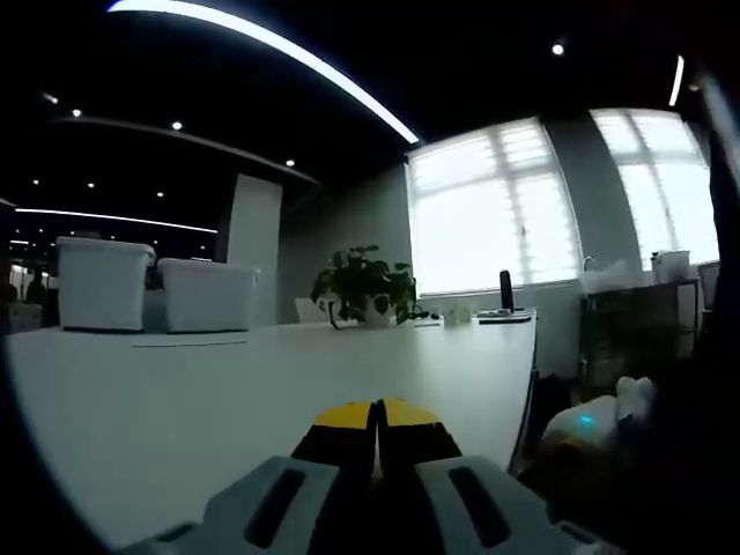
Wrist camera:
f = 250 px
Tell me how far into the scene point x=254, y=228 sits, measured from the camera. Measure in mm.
2742

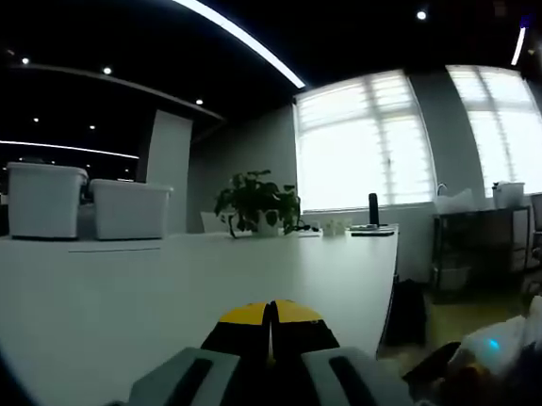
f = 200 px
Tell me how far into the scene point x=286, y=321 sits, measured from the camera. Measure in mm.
83

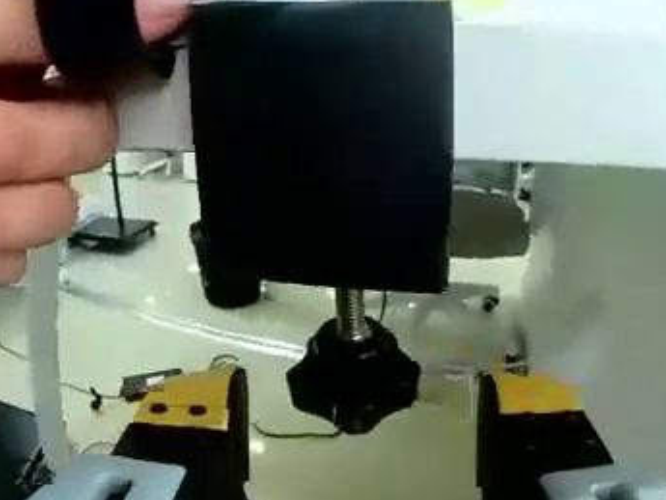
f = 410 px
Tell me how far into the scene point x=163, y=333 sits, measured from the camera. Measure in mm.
1253

